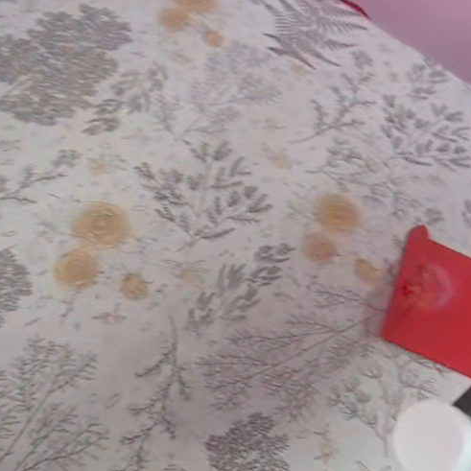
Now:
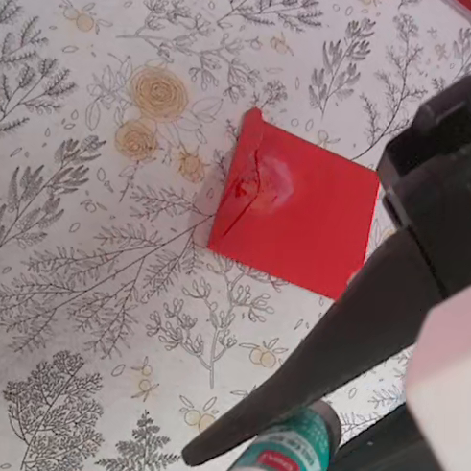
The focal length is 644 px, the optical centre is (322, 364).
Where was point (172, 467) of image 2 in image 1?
out of view
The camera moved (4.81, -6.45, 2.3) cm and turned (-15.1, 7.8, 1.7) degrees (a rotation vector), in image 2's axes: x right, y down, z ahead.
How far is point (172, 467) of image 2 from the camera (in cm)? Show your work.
Match in image 1: out of view, so can't triangulate
Depth ≈ 35.0 cm
